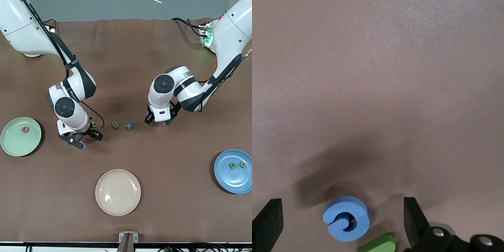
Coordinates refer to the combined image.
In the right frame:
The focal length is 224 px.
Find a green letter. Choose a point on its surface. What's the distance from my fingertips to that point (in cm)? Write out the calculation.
Where the fingertips would meet: at (342, 203), depth ≈ 16.4 cm
Green letter: at (379, 249), depth ≈ 15.9 cm
Ahead = object depth − fingertip depth = 15.9 − 16.4 = -0.5 cm
Right of the fingertips ≈ 2.6 cm
Down from the fingertips ≈ 3.2 cm
Total distance = √(ahead² + right² + down²) = √((-0.5)² + 2.6² + 3.2²) = 4.2 cm
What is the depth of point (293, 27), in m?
0.14
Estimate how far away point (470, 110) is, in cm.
14.4
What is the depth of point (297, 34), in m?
0.14
